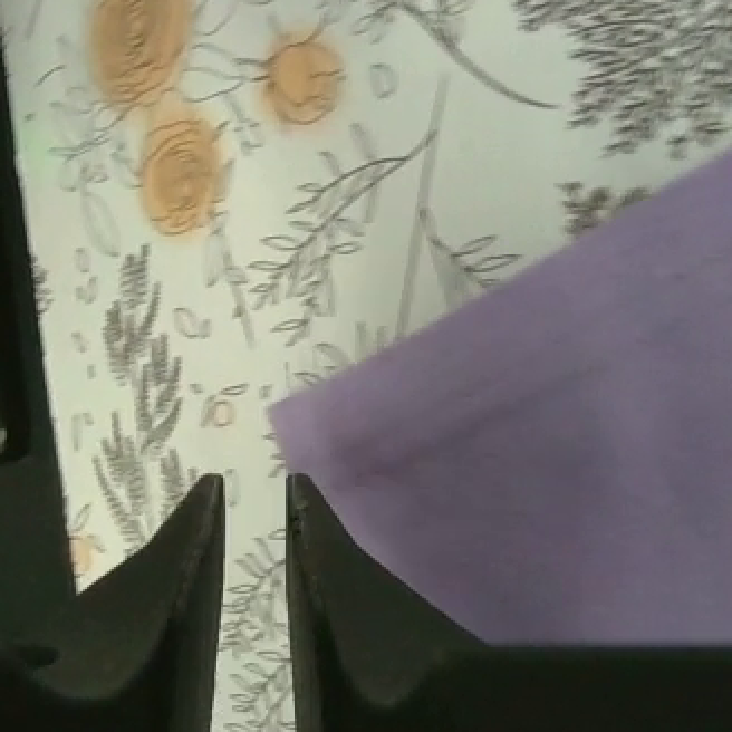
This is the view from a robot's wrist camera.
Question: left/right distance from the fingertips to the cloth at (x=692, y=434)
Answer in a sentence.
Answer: With respect to the gripper tips, the lateral displacement of the cloth at (x=692, y=434) is 6.7 cm to the right.

